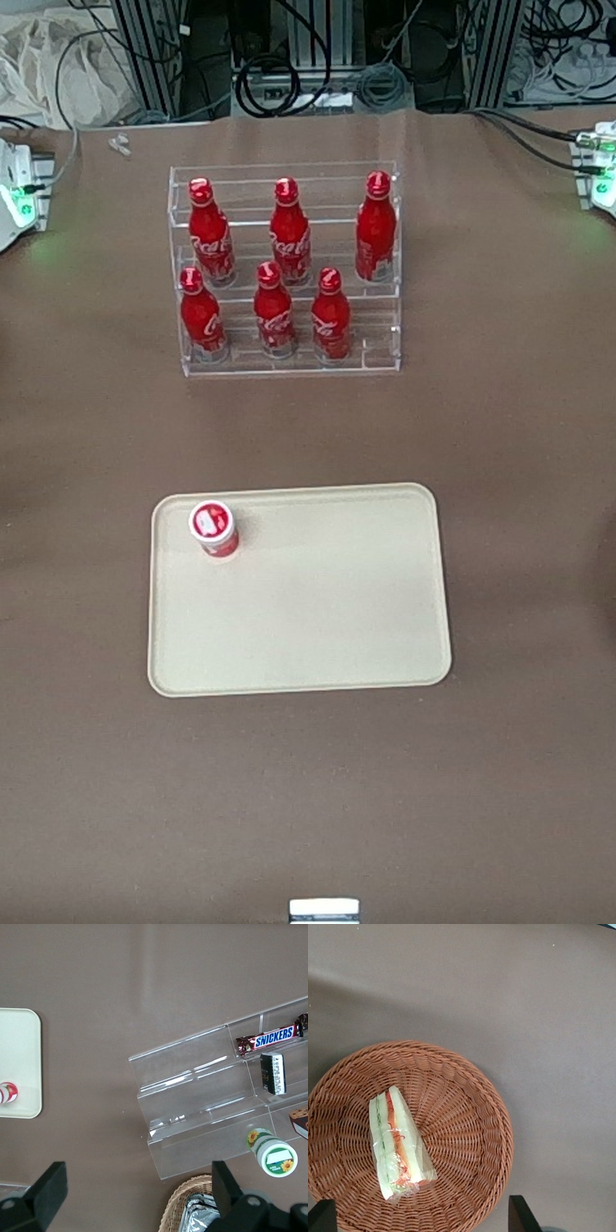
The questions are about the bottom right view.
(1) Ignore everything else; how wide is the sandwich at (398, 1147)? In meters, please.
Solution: roughly 0.060 m
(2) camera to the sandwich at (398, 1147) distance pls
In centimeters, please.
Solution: roughly 35.6 cm
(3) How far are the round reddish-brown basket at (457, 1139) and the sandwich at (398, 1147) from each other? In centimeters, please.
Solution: roughly 11.2 cm
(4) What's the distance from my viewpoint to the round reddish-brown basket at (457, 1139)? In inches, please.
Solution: roughly 17.5 in
